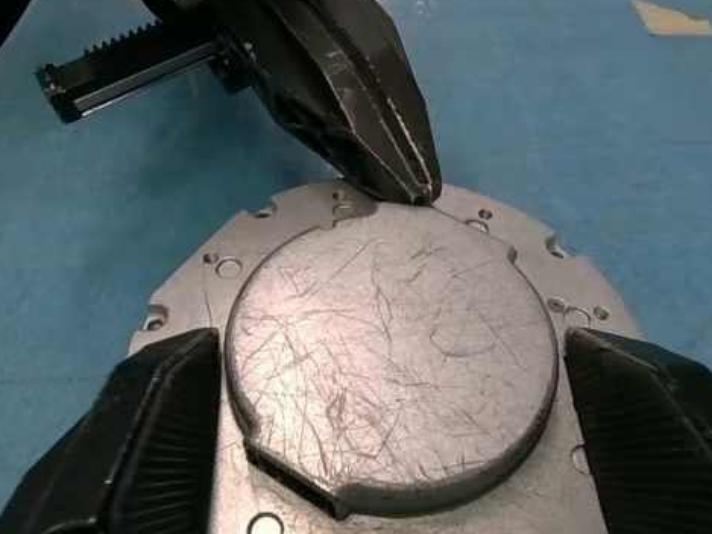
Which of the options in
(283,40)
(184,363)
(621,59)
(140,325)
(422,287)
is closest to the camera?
(184,363)

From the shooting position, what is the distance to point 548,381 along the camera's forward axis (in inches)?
3.75

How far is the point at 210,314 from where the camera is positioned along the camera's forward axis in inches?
4.29

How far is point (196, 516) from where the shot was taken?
3.26 inches

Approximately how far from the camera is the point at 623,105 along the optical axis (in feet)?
0.713

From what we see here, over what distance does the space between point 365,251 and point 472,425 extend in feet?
0.124

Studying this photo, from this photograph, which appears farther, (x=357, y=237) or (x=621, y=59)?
(x=621, y=59)

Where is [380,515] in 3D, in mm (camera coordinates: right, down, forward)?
(4, 35, 84)

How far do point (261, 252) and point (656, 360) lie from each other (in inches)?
2.82

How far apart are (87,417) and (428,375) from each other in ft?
0.164

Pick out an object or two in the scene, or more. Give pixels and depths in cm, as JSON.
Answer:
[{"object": "lid", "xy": [389, 369], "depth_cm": 9.5}]

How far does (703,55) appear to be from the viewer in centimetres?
23.3

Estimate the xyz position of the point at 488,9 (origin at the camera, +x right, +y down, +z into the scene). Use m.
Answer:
(0.056, -0.108, 0.260)

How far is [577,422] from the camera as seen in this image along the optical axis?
0.096 m

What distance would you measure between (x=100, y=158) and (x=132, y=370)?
0.503ft

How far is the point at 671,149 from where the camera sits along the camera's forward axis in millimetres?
202

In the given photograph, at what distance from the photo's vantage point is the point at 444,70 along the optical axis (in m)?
0.234

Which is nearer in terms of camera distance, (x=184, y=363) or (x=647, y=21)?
(x=184, y=363)
